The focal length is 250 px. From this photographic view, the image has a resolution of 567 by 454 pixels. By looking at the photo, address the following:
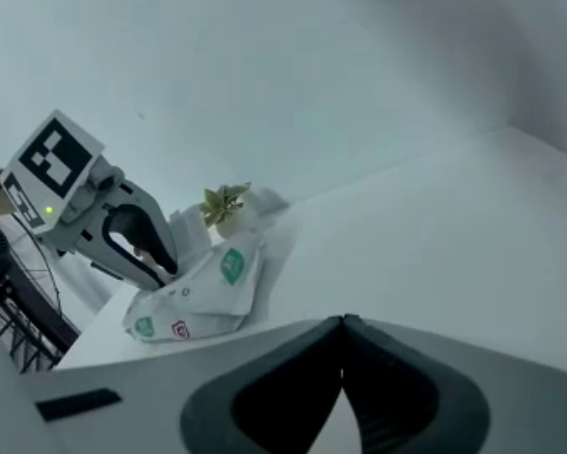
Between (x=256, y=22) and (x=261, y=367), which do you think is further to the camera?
(x=256, y=22)

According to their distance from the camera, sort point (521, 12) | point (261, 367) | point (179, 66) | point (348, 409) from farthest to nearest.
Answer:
point (179, 66) > point (521, 12) > point (348, 409) > point (261, 367)

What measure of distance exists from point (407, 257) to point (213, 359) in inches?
7.07

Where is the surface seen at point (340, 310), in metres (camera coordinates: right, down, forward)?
(0.039, 0.061, 0.176)

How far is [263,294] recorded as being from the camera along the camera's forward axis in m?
0.243

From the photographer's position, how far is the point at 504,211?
0.148 meters

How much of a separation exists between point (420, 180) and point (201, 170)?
1.119 ft

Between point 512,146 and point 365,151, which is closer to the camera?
point 512,146

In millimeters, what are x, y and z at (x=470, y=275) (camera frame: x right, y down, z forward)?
(116, 35, 132)

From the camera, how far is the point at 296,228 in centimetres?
31.8

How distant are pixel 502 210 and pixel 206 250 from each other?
0.299m

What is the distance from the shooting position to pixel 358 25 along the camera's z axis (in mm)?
233

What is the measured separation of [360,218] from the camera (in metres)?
0.259

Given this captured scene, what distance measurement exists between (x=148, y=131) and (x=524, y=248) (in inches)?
20.72

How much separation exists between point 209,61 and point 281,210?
0.245 metres

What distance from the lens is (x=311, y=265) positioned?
239mm

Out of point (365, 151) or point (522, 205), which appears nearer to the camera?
point (522, 205)

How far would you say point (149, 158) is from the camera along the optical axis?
0.446 meters

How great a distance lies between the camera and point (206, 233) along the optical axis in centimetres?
30.9

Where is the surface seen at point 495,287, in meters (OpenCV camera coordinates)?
(0.121, 0.040, 0.115)

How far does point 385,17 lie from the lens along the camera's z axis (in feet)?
0.712

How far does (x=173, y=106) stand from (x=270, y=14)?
207mm

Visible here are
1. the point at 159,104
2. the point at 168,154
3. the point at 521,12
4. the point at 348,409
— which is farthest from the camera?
the point at 168,154
